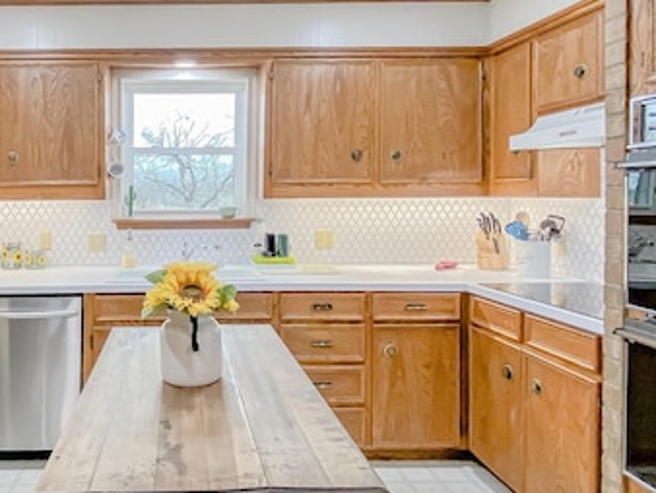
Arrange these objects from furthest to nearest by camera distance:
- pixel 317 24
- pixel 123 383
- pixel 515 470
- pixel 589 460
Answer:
pixel 317 24, pixel 515 470, pixel 589 460, pixel 123 383

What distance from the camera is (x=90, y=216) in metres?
3.77

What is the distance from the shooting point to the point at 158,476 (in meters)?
1.13

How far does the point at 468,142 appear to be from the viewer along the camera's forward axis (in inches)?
154

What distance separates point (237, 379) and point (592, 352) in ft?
4.47

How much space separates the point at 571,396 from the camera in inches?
103

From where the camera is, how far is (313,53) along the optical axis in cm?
376

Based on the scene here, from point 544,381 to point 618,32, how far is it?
1353mm

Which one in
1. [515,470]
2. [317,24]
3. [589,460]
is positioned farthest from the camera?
[317,24]

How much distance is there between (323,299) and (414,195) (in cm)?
92

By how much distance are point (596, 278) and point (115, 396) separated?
2.57 metres

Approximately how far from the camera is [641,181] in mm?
2098

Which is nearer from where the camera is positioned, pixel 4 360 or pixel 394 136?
pixel 4 360

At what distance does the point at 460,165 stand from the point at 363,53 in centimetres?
85

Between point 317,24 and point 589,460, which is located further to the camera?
point 317,24

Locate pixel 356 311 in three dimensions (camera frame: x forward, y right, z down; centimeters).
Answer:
(343, 13, 34)

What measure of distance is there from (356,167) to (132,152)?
4.37 ft

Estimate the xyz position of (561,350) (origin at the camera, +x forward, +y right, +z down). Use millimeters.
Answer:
(2670, 876, 398)

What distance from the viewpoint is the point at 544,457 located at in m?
2.83

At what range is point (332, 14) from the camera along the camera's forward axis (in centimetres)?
379

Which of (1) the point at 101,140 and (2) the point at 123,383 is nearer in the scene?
(2) the point at 123,383

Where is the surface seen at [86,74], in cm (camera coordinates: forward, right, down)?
(355, -138, -98)

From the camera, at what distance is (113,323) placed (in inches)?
127
